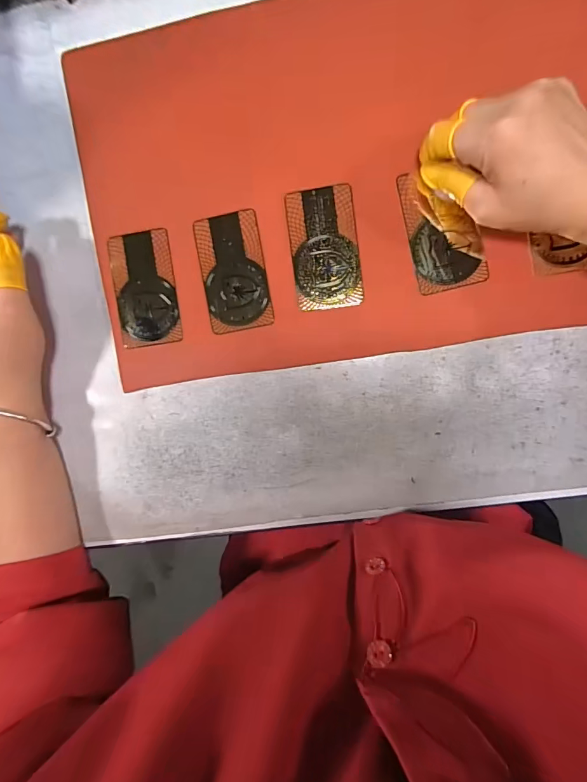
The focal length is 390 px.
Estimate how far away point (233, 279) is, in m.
0.289
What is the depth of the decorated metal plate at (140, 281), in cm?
29.9
